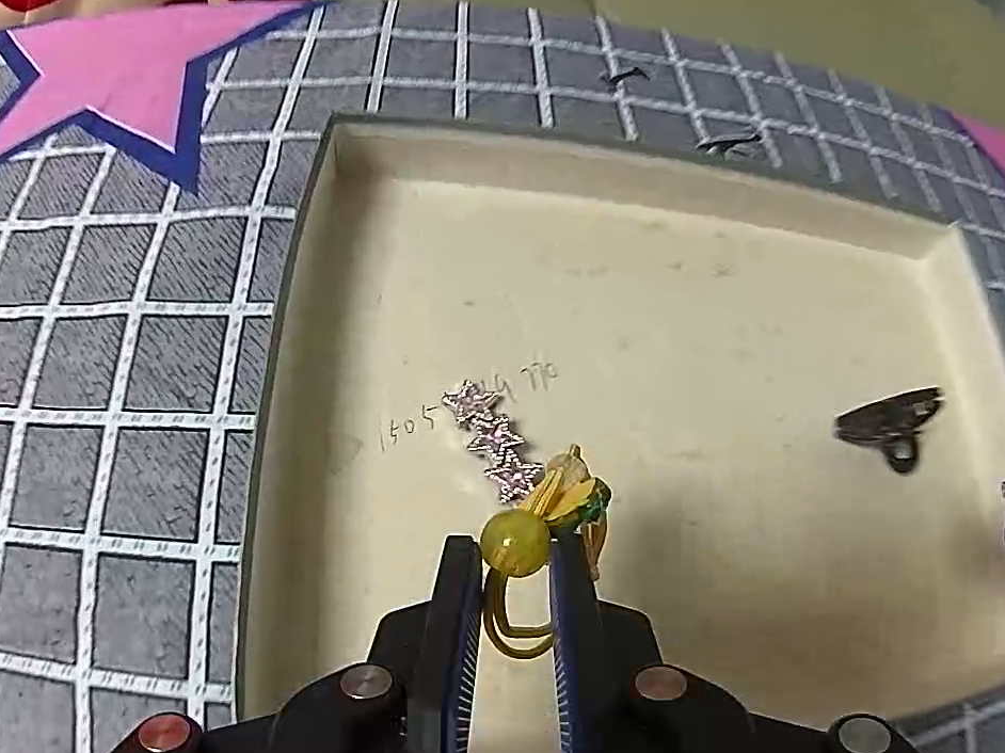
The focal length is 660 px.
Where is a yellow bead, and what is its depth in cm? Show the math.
Position in the image: (512, 541)
Edges: (501, 572), (531, 513)
Size in pixels = √((531 - 501)² + (572 - 513)²) = 66 px
Real size ≈ 1.2 cm
Distance = focal length × real size / size in pixels = 660 × 1.2 / 66 = 12.0 cm
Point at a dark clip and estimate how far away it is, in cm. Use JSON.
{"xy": [886, 425], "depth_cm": 21.7}
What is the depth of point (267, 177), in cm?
24.2
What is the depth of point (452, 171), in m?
0.24
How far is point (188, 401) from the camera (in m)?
0.20
